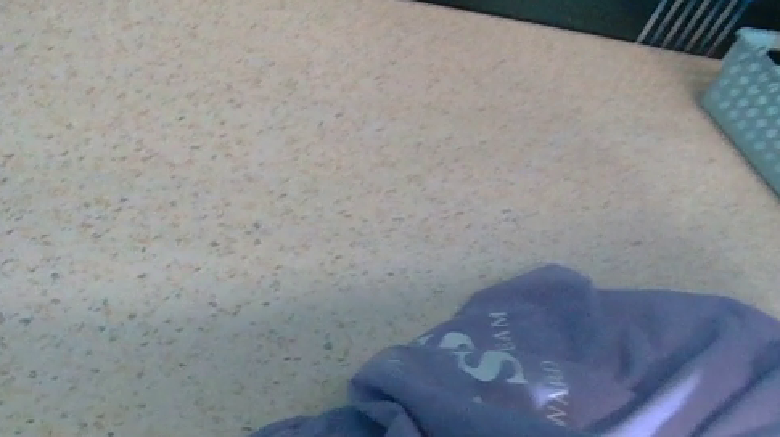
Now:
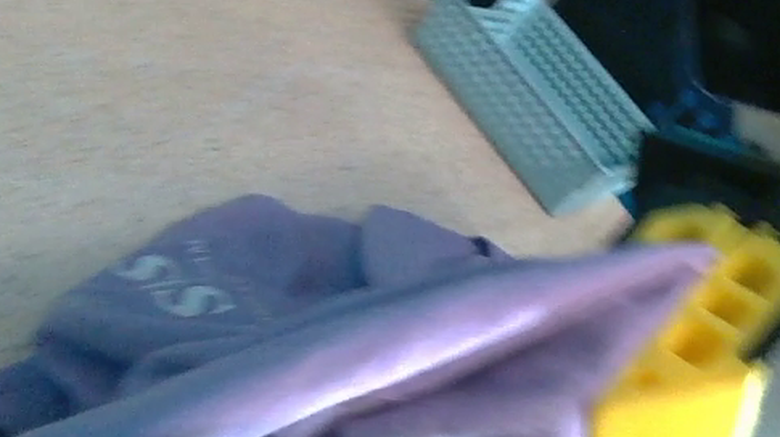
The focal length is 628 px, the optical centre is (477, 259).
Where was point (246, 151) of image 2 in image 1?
[540, 223]
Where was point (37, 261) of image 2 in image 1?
[354, 328]
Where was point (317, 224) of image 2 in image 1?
[615, 306]
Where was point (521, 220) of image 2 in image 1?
out of view
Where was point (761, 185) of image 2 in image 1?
out of view
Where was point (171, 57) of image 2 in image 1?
[473, 128]
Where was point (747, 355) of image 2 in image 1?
out of view
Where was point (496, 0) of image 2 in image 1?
out of view
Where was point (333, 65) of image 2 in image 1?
[623, 132]
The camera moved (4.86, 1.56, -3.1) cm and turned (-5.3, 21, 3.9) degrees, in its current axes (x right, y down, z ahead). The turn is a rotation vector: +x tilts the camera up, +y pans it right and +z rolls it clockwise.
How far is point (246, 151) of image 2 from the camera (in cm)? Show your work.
In image 1: (540, 223)
Lens distortion: small
With the camera's turn undone = (540, 223) rotated by (5.3, -21, -3.9) degrees = (300, 165)
Disparity in x = 300 - 246 = 54 px
Pixels from centre = 300 - 477 = -177 px
Depth = (focal length · move right - pixels from centre · move ahead) / disparity = (628 · 4.86 - (-177) · (-3.1)) / 54 = (3052.08 - 548.7) / 54 = 2503.38 / 54 = 46.4 cm
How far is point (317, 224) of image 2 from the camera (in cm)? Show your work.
In image 1: (615, 306)
Lens distortion: small
With the camera's turn undone = (615, 306) rotated by (5.3, -21, -3.9) degrees = (383, 245)
Disparity in x = 383 - 317 = 66 px
Pixels from centre = 383 - 477 = -94 px
Depth = (focal length · move right - pixels from centre · move ahead) / disparity = (628 · 4.86 - (-94) · (-3.1)) / 66 = (3052.08 - 291.4) / 66 = 2760.68 / 66 = 41.8 cm
